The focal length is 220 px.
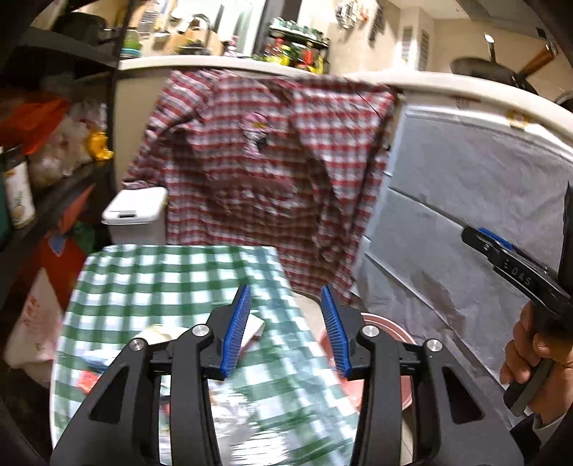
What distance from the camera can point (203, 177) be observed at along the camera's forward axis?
29.11 inches

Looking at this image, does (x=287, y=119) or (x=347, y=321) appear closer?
(x=347, y=321)

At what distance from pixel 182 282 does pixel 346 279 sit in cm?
49.5

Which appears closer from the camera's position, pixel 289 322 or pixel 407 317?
pixel 289 322

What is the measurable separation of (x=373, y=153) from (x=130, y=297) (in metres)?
0.681

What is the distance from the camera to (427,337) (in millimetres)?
384

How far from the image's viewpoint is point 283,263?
0.840 meters

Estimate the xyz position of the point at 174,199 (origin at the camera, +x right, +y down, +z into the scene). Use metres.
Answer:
(-0.412, -0.125, 0.730)

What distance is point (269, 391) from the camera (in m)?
0.254

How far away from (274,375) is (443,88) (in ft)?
2.072

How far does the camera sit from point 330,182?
1.894ft

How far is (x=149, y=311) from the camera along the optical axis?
0.320 metres

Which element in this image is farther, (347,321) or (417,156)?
(417,156)

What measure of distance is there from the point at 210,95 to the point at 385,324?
84.9cm

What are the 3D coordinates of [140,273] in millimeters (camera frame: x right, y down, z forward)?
(-311, 84, 388)

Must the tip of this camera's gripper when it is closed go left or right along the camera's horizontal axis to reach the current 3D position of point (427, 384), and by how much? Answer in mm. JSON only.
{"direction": "right", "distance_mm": 46}

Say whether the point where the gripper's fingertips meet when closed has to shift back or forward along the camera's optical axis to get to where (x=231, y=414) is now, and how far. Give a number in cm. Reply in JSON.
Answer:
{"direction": "forward", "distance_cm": 6.4}

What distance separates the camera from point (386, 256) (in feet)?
1.716

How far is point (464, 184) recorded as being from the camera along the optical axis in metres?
0.316

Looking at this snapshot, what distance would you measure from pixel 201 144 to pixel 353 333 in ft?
2.415

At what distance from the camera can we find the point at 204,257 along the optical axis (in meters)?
0.481

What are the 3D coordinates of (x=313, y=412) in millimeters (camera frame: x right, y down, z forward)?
(37, 248, 230)

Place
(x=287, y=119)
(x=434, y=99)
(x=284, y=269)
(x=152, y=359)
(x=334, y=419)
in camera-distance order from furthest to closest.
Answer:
(x=284, y=269) > (x=287, y=119) > (x=434, y=99) > (x=334, y=419) > (x=152, y=359)

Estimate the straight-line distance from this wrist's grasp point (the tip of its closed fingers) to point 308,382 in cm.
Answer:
23.7

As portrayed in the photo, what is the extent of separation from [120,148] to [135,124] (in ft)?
0.347

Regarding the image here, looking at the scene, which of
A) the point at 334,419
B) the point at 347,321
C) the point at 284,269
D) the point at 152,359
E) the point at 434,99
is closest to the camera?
the point at 152,359

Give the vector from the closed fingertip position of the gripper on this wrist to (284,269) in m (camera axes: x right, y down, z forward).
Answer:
(-0.008, 0.103, 0.715)
